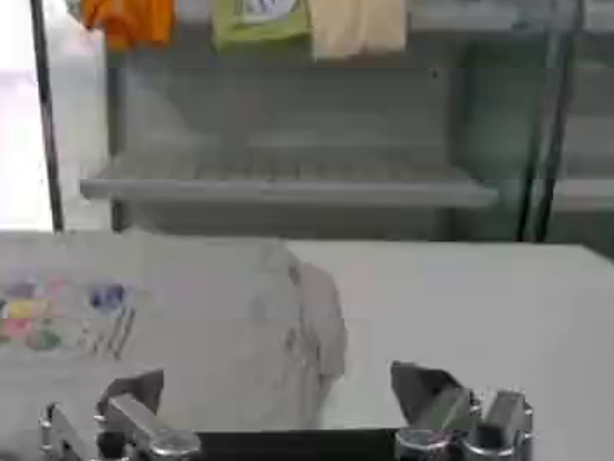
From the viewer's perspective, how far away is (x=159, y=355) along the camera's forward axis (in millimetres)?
444

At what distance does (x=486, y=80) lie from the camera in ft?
4.852

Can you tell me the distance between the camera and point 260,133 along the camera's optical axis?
160.5 centimetres

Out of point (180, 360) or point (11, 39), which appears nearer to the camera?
point (180, 360)

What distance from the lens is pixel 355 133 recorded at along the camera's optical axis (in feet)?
5.315

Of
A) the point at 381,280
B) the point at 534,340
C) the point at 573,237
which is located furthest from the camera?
the point at 573,237

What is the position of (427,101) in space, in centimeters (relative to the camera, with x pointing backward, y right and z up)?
(-160.4, 32.2, 34.6)

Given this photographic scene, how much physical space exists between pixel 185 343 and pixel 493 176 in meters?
1.047

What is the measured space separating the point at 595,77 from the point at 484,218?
21.27 inches

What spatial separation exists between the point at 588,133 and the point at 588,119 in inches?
1.54

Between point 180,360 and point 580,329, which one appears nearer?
point 180,360

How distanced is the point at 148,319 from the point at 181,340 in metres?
0.051

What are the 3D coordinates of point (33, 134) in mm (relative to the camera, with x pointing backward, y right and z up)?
(-1800, -875, 306)

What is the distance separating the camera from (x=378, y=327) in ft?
1.686

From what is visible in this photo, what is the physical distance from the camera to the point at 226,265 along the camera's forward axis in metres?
0.637

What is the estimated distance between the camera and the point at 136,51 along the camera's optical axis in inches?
60.01

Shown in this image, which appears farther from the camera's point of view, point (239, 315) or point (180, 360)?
point (239, 315)

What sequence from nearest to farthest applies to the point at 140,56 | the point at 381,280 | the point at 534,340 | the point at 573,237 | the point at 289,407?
the point at 289,407 < the point at 534,340 < the point at 381,280 < the point at 140,56 < the point at 573,237

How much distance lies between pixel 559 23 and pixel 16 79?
4.971 feet

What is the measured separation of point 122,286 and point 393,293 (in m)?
0.275

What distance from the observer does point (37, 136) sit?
70.94 inches

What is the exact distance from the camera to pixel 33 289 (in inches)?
21.75

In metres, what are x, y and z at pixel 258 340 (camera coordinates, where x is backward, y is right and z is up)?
(-0.478, -0.041, -0.092)
